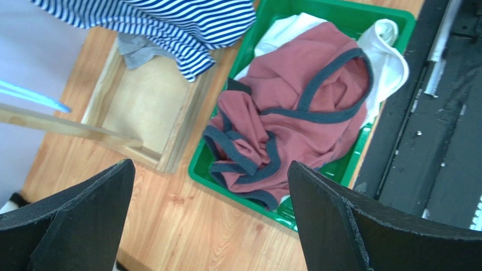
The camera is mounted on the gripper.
Ignoring left-right and up-down, how far ahead of the fingers along the gripper's pointing direction is the white cloth near column 375, row 41?
Answer: Approximately 28.6 cm
How far left or right of the fingertips is the white cloth near column 375, row 41?
Answer: 23.9 cm to the right
I want to know the distance between the gripper fingertips and the green bin near column 352, row 16.
Answer: Approximately 44.8 cm
